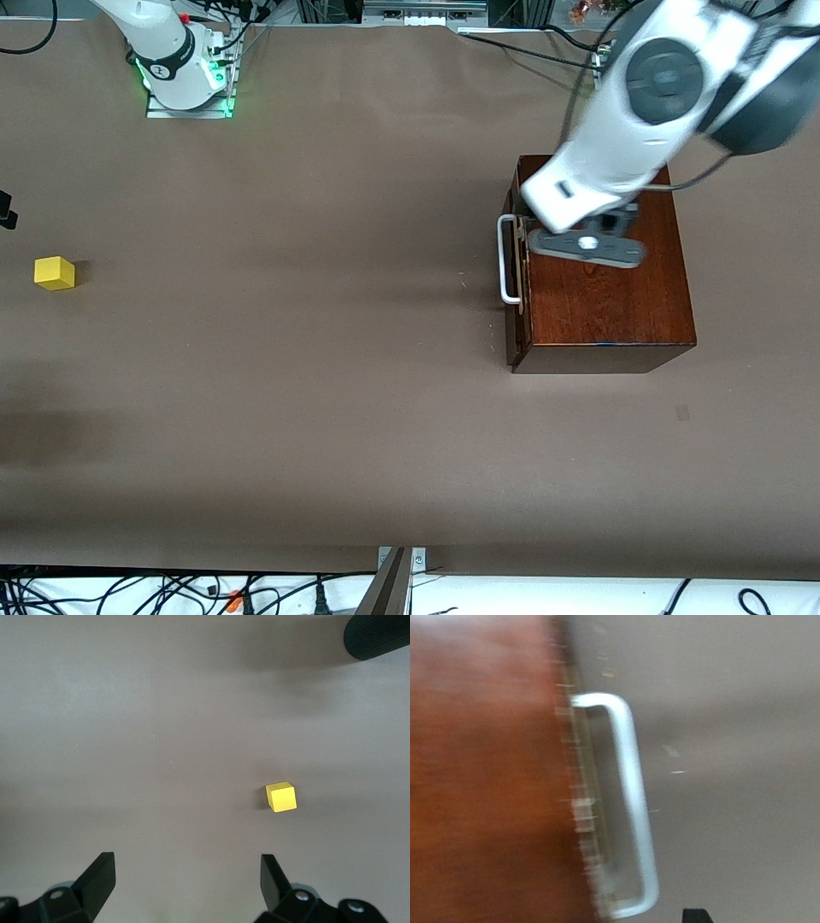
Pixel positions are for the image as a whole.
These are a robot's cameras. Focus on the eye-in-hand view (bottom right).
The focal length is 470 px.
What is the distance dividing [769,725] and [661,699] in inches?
4.46

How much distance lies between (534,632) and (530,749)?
0.206 feet

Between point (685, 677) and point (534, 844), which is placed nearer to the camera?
point (534, 844)

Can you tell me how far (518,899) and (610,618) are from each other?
0.28m

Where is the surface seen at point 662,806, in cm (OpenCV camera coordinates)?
(4.9, 3.8, 49.9)

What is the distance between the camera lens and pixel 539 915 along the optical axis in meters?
0.29

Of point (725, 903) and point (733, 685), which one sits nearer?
point (733, 685)

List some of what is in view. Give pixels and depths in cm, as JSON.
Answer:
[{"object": "handle", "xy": [636, 806], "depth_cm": 49.5}]

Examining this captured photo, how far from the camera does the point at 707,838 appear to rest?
51.5 cm

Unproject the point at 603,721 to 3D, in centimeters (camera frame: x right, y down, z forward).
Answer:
(-1.2, -4.8, 46.8)

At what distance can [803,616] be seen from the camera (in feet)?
1.50

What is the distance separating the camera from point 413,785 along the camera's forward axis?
0.26 metres

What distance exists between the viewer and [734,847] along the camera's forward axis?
521 mm

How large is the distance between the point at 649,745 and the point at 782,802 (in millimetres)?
156

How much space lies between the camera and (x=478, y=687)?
244mm

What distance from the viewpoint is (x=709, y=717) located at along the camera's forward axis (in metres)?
0.48

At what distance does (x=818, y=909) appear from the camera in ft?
1.81

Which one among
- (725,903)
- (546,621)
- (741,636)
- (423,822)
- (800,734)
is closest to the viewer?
(546,621)
